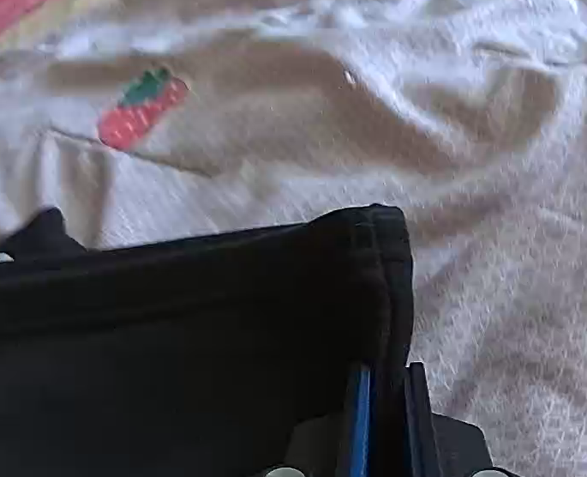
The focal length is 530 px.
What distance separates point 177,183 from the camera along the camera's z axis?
0.22m

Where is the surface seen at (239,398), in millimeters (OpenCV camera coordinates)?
(-15, 41, 133)

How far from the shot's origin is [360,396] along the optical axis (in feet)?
0.32

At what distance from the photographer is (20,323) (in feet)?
0.57

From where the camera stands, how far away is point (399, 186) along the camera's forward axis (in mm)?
186

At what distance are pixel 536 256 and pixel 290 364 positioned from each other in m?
0.08

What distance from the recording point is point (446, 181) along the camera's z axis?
18.0 cm

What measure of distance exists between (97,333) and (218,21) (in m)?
0.24

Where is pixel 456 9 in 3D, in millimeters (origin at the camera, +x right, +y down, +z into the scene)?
(87, -129, 265)

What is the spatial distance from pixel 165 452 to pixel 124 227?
0.11 meters

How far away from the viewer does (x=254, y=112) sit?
0.23 m

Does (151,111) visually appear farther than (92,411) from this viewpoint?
Yes

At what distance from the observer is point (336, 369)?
13.0 centimetres

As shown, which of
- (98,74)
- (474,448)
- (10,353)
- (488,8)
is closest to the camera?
(474,448)

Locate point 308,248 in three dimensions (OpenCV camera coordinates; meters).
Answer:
(0.004, 0.003, 0.139)

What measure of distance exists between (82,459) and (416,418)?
0.326 feet

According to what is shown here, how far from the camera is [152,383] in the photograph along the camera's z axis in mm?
143

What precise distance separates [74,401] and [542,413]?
0.14 m

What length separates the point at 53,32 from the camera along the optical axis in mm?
420

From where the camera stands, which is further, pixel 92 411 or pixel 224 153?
pixel 224 153

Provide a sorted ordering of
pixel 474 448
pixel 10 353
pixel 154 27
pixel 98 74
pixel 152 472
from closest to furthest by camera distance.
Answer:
pixel 474 448
pixel 152 472
pixel 10 353
pixel 98 74
pixel 154 27

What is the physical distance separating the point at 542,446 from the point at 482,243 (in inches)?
2.62

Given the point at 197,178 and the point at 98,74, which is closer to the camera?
the point at 197,178
